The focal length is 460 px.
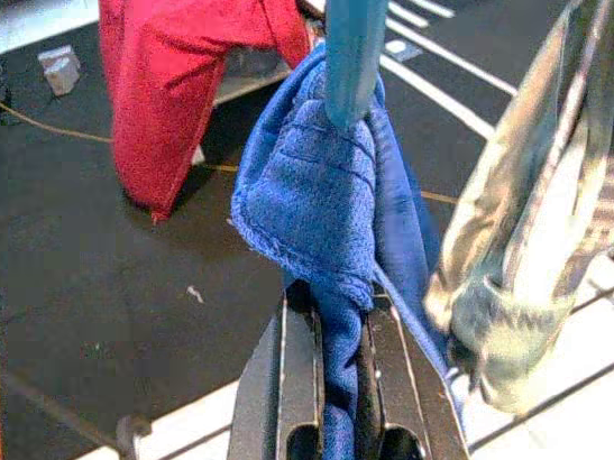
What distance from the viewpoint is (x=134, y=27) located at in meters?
1.07

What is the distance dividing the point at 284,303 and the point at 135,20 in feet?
3.89

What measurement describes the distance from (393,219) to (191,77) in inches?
42.02

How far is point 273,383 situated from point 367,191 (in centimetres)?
4.0

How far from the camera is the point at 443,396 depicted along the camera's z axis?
7.0 cm

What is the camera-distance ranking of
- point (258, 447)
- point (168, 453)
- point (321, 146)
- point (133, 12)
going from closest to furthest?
1. point (258, 447)
2. point (321, 146)
3. point (168, 453)
4. point (133, 12)

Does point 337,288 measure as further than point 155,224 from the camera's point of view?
No

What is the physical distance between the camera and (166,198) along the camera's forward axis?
1.20 metres

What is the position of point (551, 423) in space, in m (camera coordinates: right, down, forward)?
(0.423, 0.335, 0.787)

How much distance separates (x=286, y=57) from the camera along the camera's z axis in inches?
42.78

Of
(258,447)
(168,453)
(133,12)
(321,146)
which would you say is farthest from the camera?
(133,12)

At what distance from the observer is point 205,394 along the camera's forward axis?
86.2cm

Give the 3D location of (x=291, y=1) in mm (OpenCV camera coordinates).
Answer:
(-37, -532, 1057)

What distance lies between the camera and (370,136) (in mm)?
93

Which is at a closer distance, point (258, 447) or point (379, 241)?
point (258, 447)

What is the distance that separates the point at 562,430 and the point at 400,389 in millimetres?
883

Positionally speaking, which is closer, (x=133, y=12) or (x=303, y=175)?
(x=303, y=175)

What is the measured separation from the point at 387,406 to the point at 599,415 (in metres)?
0.92

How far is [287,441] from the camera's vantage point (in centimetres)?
6.4

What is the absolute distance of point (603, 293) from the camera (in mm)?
919

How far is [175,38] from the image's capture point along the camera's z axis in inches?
40.69

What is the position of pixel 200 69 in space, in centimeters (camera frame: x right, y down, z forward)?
(-25.1, -37.8, 106.1)

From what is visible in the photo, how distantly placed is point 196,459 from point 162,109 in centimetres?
77.2
